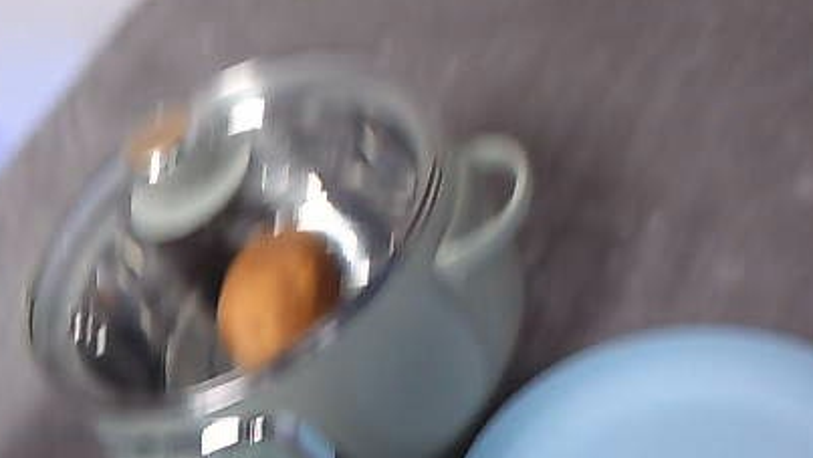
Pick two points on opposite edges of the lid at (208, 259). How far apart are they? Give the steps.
Real span ≈ 21.6 cm
Edges: (86, 396), (371, 77)
Span in the image = √((371 − 86)² + (396 − 77)²) = 428 px
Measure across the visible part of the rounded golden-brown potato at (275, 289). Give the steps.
Real span ≈ 7.4 cm
Edges: (222, 337), (326, 244)
Span in the image = √((326 − 222)² + (337 − 244)²) = 140 px
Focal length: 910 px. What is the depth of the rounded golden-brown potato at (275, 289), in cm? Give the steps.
Distance = focal length × real span ÷ span in the image = 910 × 7.4 ÷ 140 = 48.1 cm
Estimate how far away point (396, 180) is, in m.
0.492
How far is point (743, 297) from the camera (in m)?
0.452
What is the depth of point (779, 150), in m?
0.492
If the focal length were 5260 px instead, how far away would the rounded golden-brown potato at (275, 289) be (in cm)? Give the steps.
Distance = focal length × real span ÷ span in the image = 5260 × 7.4 ÷ 140 = 278.0 cm
